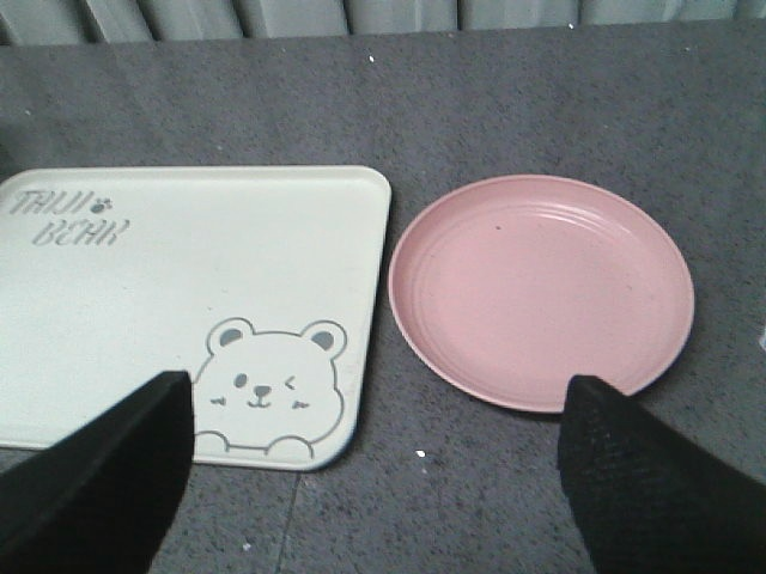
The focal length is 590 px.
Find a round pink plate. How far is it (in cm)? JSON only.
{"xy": [530, 281], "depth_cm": 43.7}
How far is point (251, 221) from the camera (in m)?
0.513
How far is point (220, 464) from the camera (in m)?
0.380
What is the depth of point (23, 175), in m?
0.579
